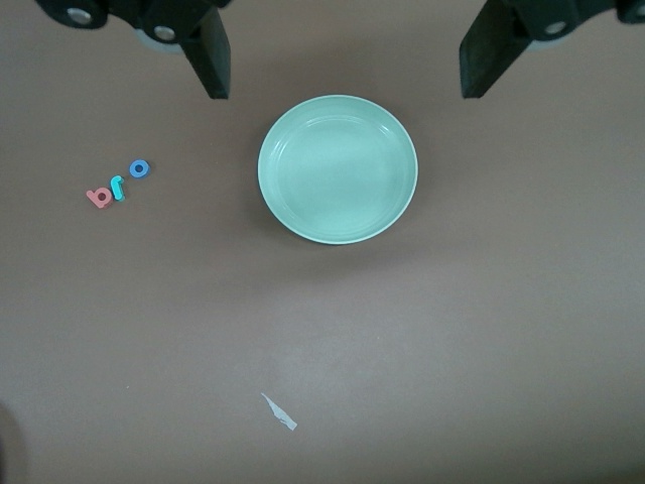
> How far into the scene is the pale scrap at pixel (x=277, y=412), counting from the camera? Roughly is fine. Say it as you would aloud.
Eighteen inches.
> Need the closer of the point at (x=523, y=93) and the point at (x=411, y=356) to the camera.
The point at (x=411, y=356).
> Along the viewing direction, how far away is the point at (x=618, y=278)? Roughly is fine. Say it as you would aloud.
Nineteen inches.
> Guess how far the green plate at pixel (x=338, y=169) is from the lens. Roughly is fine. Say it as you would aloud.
Twenty inches.
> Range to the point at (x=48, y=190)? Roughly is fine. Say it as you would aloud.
Twenty inches.
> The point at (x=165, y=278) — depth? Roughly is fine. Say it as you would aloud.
Nineteen inches.
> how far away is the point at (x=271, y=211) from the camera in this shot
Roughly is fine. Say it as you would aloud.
Nineteen inches.
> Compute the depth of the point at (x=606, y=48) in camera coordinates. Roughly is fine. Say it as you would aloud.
Twenty-one inches.
